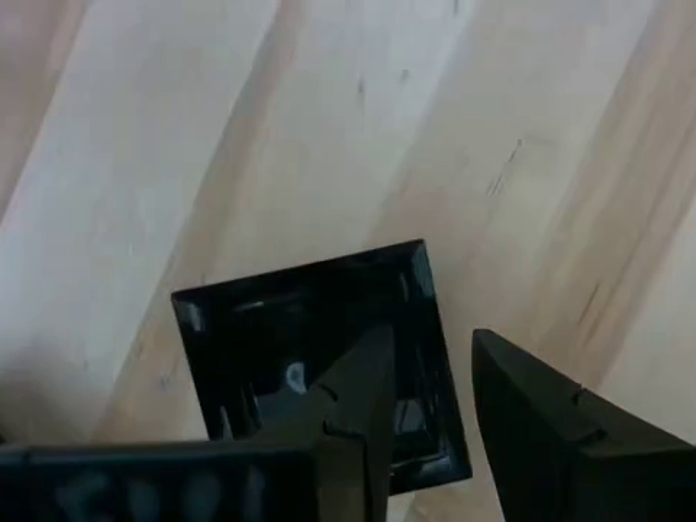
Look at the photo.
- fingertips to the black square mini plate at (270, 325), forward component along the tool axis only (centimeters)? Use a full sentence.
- Along the gripper's pointing direction, the black square mini plate at (270, 325) lies ahead of the fingertips by 1.9cm.
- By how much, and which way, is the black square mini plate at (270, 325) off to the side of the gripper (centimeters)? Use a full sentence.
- The arm's lateral step to align the jaws with the black square mini plate at (270, 325) is 4.5cm left.
